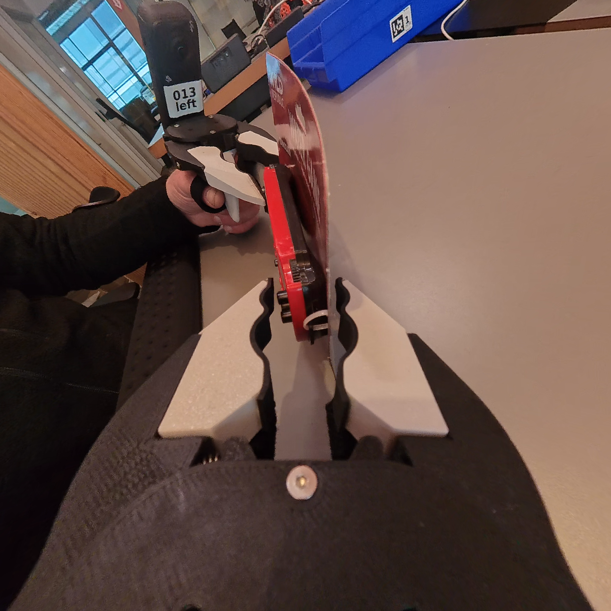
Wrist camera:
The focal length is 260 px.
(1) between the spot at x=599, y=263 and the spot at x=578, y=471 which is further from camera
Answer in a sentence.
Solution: The spot at x=599, y=263 is farther.
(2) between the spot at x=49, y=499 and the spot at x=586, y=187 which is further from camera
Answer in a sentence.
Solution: The spot at x=49, y=499 is farther.
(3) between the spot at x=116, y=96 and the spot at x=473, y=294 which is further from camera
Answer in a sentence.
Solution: The spot at x=116, y=96 is farther.
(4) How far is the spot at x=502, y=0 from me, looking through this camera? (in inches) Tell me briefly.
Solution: Somewhere near 15.4 inches.
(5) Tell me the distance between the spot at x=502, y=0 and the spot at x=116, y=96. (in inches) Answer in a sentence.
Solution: It comes to 258.9 inches.
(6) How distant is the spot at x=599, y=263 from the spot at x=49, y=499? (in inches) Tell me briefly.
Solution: 18.0 inches or so.
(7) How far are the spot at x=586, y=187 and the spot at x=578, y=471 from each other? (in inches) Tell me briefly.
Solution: Roughly 7.1 inches in a straight line.
